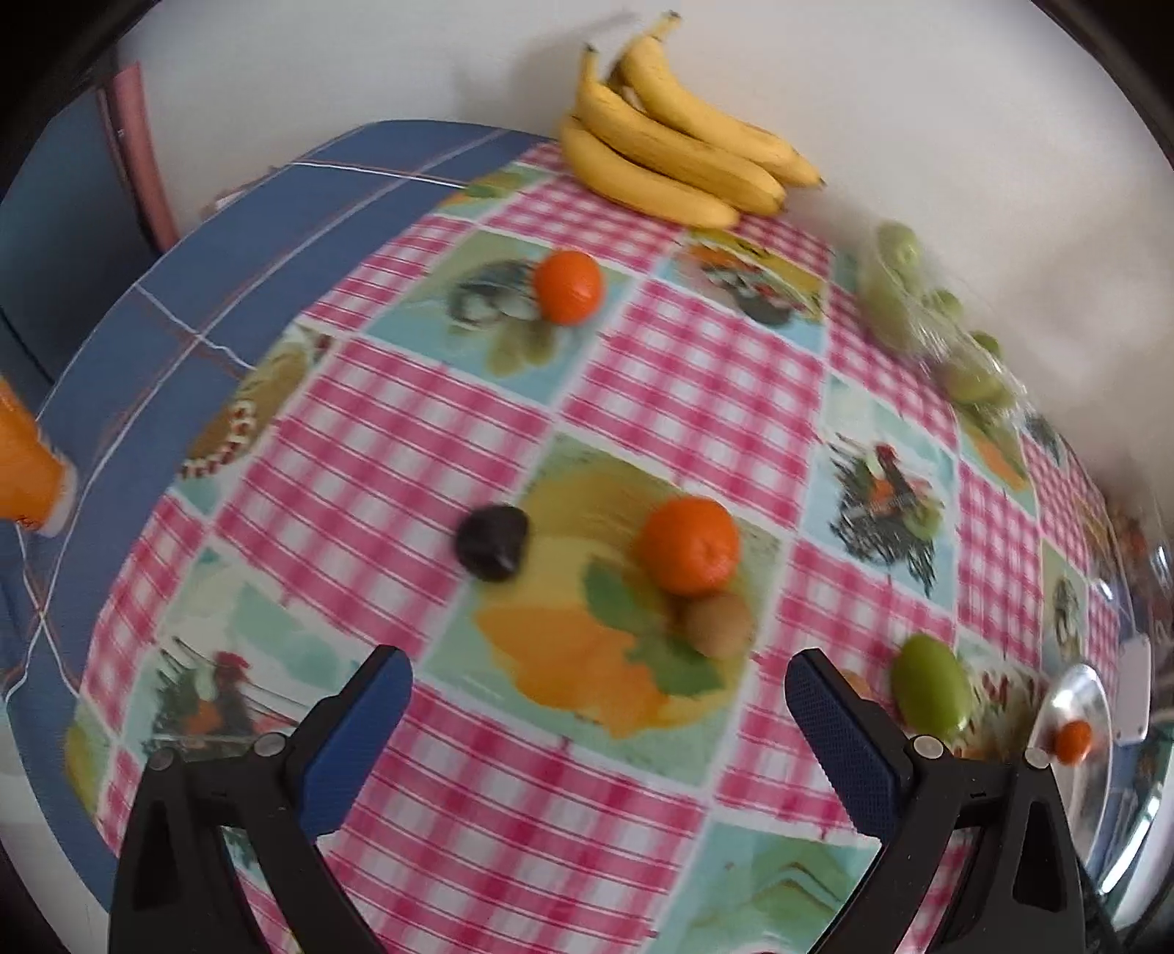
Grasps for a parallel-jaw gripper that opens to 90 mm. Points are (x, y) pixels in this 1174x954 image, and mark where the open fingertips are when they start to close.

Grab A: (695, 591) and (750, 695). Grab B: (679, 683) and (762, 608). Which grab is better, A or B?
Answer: B

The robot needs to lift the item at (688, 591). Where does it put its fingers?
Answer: [[638, 619], [749, 547]]

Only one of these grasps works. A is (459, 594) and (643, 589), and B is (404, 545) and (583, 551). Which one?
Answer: B

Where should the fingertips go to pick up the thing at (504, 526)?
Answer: [[429, 562], [559, 536]]

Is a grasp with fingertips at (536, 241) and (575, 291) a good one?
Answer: No

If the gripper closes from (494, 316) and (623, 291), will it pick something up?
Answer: Yes

